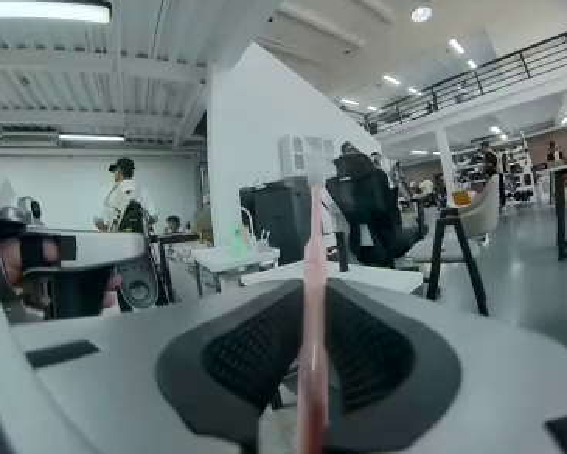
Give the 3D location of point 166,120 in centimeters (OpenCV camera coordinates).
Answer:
(-211.6, -175.7, 371.0)

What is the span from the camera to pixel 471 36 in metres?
3.436

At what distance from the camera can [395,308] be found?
0.082 metres

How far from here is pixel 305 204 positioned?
2.146 m

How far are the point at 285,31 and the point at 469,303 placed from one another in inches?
272.82

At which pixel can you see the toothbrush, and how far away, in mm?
(309,331), 113 mm

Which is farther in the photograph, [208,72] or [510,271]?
[208,72]

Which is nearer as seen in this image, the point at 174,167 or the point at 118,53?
the point at 118,53

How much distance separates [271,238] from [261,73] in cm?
262.6

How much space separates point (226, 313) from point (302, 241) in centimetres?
201.6

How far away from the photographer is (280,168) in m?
3.268

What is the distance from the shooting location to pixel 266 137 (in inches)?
121.61

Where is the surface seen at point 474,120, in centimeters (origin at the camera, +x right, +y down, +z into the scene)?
(455.6, -233.2, 407.0)

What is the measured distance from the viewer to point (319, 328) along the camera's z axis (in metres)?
0.113

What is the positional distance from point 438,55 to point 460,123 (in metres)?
2.257

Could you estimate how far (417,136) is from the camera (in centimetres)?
506.7

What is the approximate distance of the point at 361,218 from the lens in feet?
5.124

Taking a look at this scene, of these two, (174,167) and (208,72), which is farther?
(174,167)
